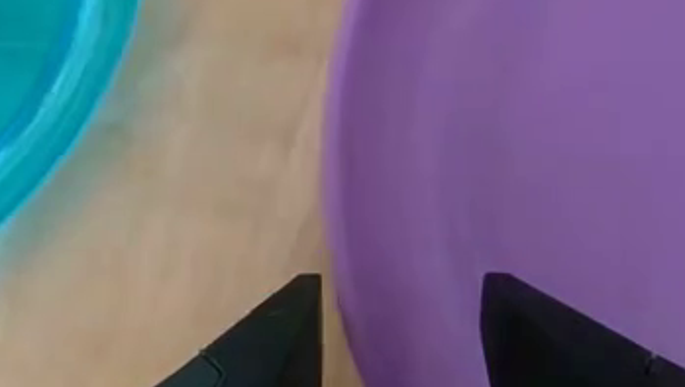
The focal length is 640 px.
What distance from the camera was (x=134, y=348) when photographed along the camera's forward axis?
12.4cm

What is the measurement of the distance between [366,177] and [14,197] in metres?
0.067

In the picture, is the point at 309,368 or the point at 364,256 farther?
the point at 364,256

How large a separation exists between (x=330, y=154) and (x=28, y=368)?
0.072 m

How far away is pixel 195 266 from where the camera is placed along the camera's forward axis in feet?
0.415

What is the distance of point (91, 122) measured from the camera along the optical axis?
5.11 inches

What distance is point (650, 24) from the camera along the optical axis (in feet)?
0.426

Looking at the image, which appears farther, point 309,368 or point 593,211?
point 593,211

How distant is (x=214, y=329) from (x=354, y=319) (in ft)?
0.092

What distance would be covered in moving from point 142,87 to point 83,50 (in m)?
0.013

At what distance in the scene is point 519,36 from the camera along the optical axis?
0.128 metres

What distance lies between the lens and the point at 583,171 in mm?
126

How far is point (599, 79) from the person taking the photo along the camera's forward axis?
0.128 metres

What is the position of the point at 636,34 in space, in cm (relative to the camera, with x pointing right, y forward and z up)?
(6.0, 13.0, 3.2)

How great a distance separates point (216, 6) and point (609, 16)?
81mm

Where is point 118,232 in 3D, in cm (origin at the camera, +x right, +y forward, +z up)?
(-4.5, 12.7, -0.8)

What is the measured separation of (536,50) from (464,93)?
18mm

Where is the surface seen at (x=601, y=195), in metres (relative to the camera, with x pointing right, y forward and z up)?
(0.051, 0.126, 0.000)

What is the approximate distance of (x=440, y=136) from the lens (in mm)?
126

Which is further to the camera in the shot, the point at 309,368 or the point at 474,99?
the point at 474,99

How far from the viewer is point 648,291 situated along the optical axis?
0.123m
